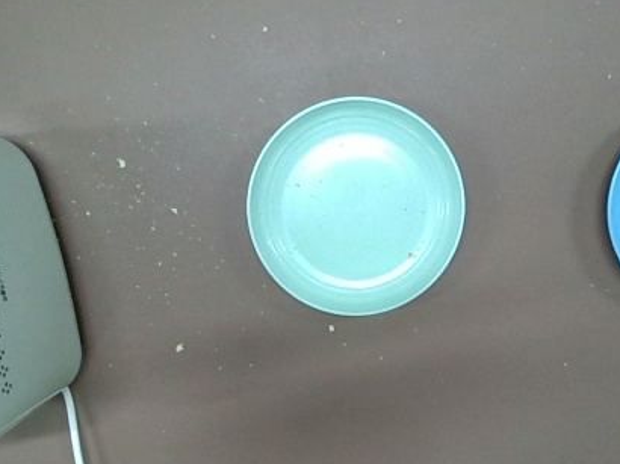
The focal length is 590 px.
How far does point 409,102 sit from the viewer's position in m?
0.55

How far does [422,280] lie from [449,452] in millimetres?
184

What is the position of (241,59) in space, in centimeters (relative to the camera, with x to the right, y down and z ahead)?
(-6.2, -15.6, 55.1)

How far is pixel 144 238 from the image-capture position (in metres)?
0.57

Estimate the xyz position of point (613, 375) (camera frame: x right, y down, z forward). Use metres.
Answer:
(0.303, 0.143, 0.558)

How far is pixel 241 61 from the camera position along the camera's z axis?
55.1cm

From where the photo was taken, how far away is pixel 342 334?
0.57 metres

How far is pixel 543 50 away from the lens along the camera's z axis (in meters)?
0.54

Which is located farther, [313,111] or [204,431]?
[204,431]

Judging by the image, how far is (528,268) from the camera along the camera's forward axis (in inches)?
21.80

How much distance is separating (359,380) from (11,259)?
1.067 feet

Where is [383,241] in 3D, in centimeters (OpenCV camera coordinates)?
(7.0, 0.9, 55.3)

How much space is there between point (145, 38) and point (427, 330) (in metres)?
0.38

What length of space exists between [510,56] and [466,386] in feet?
1.03

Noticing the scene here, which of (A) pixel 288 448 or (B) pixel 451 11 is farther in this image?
(A) pixel 288 448

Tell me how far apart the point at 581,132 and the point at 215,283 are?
373 millimetres

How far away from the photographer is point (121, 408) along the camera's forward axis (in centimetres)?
58.2

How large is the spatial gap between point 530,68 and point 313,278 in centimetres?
27.8

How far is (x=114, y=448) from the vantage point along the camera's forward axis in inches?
23.07

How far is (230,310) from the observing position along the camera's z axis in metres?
0.57

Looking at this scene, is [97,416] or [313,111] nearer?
[313,111]
